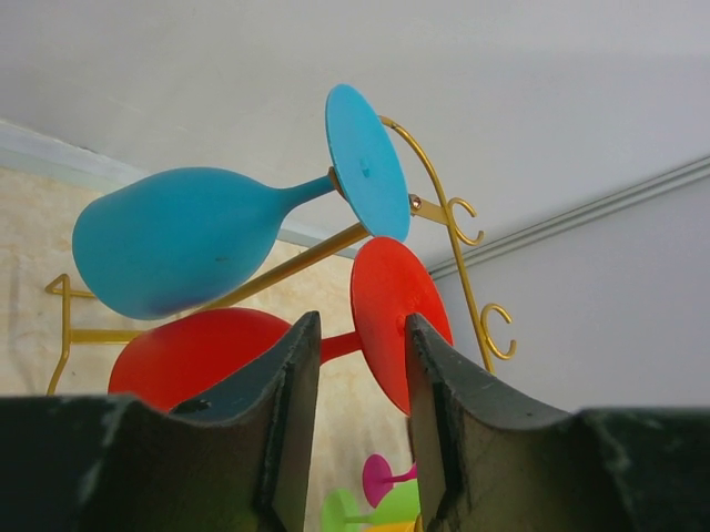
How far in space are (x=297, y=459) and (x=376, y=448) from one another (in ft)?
2.00

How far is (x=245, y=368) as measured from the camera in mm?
96

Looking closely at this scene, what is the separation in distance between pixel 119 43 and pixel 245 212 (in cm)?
24.1

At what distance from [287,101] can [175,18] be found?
132mm

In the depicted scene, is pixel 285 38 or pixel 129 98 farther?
pixel 129 98

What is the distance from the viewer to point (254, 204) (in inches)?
8.56

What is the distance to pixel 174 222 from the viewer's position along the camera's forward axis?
21.2cm

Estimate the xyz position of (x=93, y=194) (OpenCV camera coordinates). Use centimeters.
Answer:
(-27.7, -7.5, 44.5)

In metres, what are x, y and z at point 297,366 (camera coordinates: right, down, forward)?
(-0.014, 0.023, 0.099)

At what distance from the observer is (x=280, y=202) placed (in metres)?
0.22

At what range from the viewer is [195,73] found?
1.272 feet

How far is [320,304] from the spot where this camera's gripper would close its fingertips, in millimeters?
534

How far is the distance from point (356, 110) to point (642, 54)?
0.47 meters

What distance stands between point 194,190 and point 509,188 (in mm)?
644

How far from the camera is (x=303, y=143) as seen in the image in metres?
0.52

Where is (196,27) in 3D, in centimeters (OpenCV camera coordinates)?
(-13.1, -19.2, 34.4)

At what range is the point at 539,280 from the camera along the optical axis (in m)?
0.95

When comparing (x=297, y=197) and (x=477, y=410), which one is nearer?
(x=477, y=410)

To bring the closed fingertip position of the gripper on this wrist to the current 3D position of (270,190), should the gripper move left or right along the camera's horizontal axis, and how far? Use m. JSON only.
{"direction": "left", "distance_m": 0.047}

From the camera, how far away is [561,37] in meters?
0.44

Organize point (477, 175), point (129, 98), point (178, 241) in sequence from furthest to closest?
point (477, 175) → point (129, 98) → point (178, 241)

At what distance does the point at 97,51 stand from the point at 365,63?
0.757ft

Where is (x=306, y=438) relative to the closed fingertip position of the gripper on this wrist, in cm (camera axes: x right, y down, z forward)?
(-1.5, 2.7, -3.4)

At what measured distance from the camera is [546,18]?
41.1cm

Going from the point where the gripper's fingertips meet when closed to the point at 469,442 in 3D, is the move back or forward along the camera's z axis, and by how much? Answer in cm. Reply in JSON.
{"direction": "back", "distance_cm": 9.1}

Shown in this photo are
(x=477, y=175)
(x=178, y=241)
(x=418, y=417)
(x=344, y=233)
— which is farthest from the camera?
(x=477, y=175)

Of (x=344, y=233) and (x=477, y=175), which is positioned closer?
(x=344, y=233)
